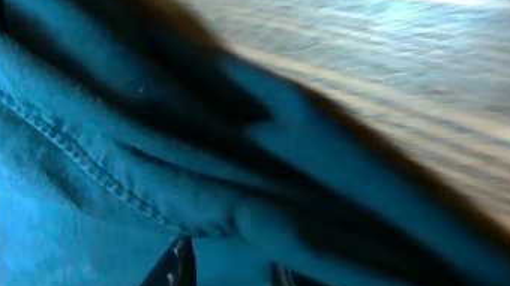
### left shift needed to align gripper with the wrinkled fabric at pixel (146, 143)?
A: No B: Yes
B

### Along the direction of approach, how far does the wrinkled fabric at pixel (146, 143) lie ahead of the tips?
0.010 meters

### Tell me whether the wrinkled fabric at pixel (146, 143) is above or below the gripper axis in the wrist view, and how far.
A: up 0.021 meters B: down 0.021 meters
A

